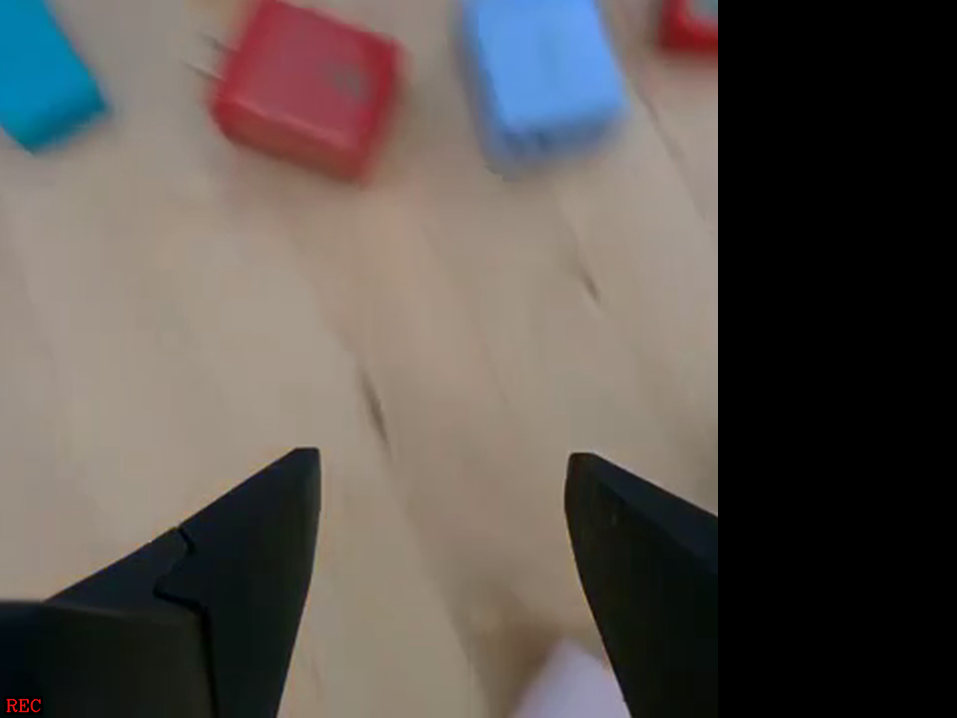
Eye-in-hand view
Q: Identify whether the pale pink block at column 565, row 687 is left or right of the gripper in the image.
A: Right.
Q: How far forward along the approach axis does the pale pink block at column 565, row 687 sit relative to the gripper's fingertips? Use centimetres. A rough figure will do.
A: Around 7 centimeters to go.
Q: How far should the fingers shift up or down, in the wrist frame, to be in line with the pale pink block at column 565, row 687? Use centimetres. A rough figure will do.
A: Target offset 12 centimeters down.
